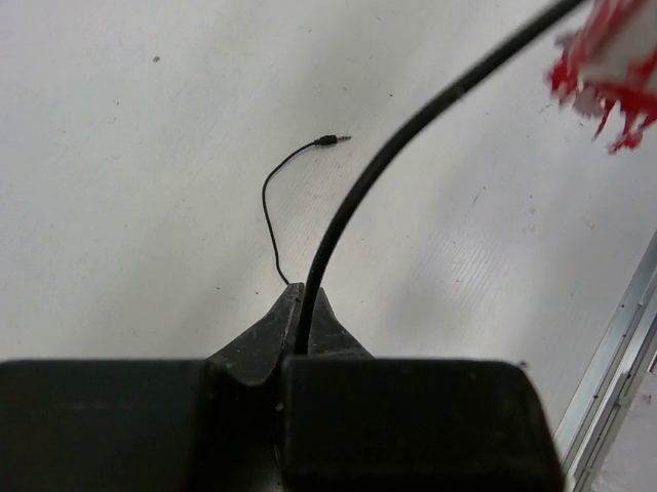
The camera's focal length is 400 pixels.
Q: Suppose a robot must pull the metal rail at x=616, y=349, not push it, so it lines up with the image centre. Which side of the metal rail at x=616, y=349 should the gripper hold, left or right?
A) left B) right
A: A
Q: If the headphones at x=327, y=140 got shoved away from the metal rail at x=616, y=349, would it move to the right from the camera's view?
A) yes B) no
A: B
